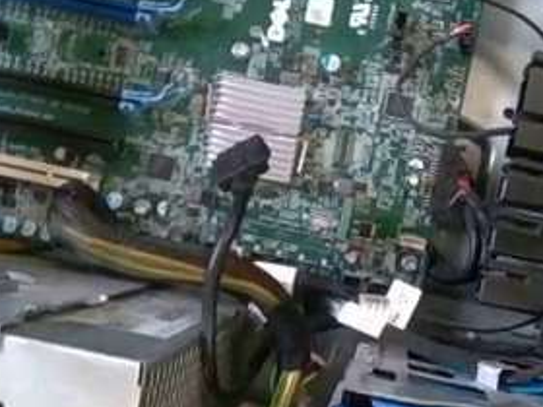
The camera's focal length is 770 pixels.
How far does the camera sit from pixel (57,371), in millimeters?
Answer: About 241 millimeters.
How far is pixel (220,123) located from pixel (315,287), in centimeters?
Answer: Looks like 10.0 centimeters.
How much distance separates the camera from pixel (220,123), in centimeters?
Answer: That's 38.1 centimeters.
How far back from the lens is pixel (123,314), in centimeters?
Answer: The depth is 30.6 centimeters.
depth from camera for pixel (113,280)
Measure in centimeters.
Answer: Pixel (113,280) sits about 36.7 centimeters away.
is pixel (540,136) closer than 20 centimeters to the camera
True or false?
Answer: False
